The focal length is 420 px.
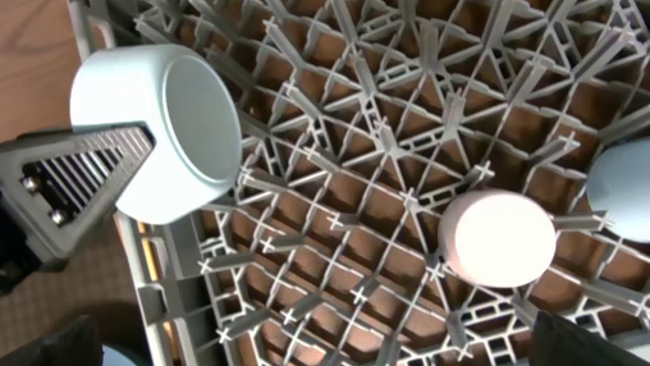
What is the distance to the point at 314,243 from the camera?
381 mm

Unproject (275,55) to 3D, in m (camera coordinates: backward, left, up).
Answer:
(-0.402, 0.047, 0.122)

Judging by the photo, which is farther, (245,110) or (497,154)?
(245,110)

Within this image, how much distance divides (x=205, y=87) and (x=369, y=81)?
0.443ft

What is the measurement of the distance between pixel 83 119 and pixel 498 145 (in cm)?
30.2

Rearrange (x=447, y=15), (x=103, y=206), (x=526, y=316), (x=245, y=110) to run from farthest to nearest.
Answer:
(x=245, y=110), (x=447, y=15), (x=526, y=316), (x=103, y=206)

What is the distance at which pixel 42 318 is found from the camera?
44.5cm

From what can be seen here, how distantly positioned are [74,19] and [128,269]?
241 millimetres

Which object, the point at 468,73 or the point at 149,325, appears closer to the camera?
the point at 149,325

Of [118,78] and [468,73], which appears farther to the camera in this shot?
[468,73]

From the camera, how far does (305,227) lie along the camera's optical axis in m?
0.38

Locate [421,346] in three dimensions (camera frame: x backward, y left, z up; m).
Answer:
(-0.353, -0.083, -0.141)

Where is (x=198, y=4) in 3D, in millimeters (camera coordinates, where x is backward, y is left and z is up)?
(-349, 105, 149)

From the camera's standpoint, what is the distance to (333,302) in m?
0.37

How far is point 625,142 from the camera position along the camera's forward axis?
31.2 centimetres

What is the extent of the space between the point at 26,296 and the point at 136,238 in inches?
9.53

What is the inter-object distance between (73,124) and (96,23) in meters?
0.21

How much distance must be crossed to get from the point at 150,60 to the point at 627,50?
1.156 ft

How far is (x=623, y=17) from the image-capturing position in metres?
0.33

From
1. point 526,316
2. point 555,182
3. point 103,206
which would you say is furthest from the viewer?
point 555,182

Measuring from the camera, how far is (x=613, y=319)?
1.045 feet

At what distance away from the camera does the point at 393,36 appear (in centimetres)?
38.2

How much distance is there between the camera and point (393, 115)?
14.74 inches
